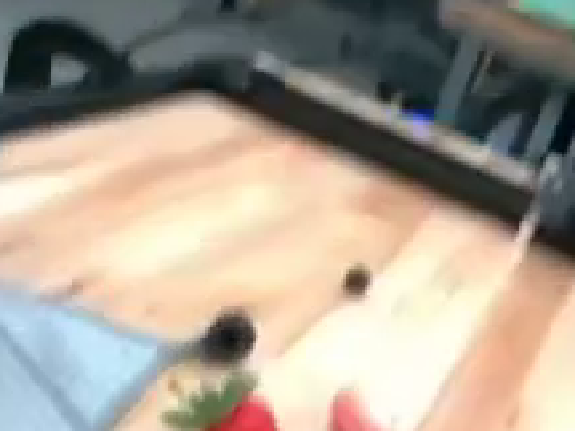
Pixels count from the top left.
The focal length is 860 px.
When you look at this picture and think about how far things are from the camera, which would you say is nearer, pixel [374, 376] or pixel [408, 54]? Reply in plain English.
The closer one is pixel [374, 376].
Estimate the distance between the camera and pixel [416, 179]. Answer in millimeters. Reply in plain English.
The camera is 722 millimetres from pixel [416, 179].
Where along the depth axis is pixel [278, 211], counting from the camera? Answer in millimeters. Reply in plain English.
590 millimetres or so.
